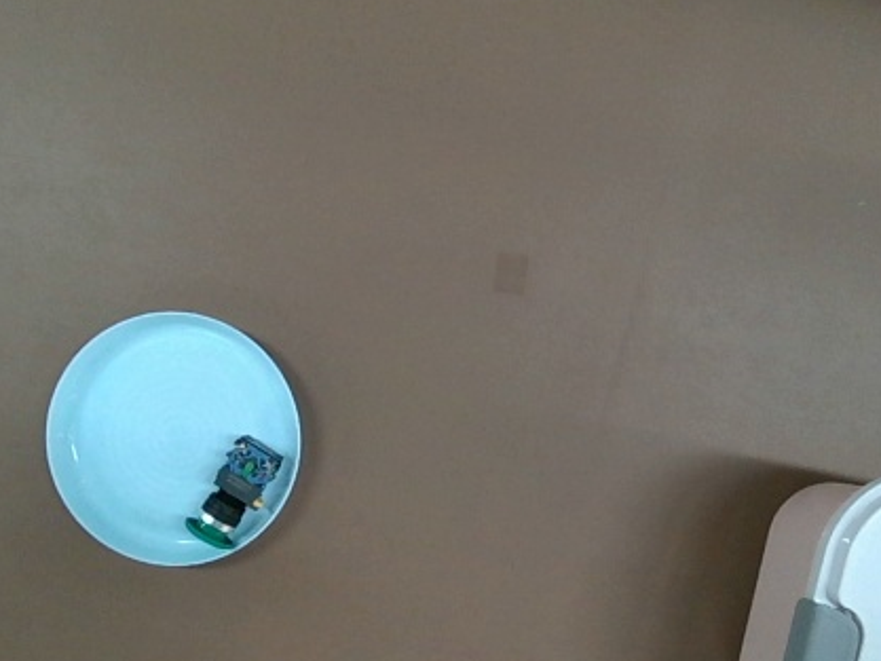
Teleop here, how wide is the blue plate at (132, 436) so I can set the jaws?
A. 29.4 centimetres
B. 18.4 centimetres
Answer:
B.
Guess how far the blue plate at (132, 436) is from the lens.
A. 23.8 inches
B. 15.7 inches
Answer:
A.
